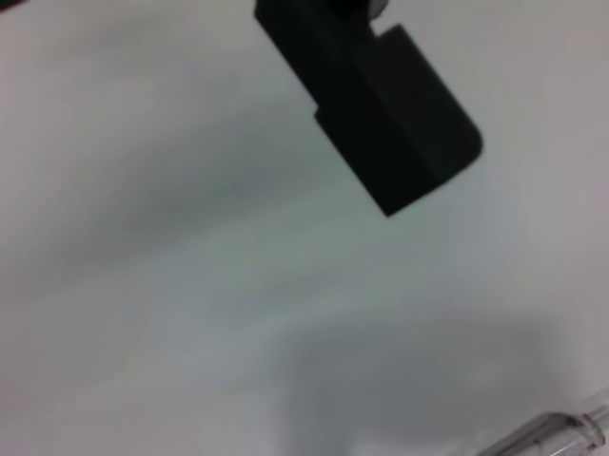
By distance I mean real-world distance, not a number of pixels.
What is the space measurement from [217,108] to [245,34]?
0.033m

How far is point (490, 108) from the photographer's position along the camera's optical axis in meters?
0.221

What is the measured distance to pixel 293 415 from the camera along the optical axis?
0.198m

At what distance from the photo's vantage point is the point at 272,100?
0.738 feet

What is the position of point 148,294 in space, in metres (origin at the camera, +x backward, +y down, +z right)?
(-0.210, 0.024, -0.059)

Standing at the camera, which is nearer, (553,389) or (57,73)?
(553,389)

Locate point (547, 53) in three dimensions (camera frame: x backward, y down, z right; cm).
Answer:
(-22.5, -6.8, 9.1)

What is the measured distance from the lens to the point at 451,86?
22.4 cm

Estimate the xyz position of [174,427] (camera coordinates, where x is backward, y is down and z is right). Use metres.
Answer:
(-0.199, 0.068, -0.047)

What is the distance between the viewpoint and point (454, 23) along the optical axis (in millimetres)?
229

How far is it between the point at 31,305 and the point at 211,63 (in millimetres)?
114

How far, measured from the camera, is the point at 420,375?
20.0 cm

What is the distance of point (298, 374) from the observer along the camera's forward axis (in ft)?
0.660

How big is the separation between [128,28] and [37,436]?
6.21 inches

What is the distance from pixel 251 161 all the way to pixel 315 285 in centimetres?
5.3

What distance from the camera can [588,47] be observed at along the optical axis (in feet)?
0.738

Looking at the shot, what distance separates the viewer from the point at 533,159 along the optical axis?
0.216 m

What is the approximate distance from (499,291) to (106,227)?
14.5 cm

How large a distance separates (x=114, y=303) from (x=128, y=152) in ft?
0.190

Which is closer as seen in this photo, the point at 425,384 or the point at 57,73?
the point at 425,384
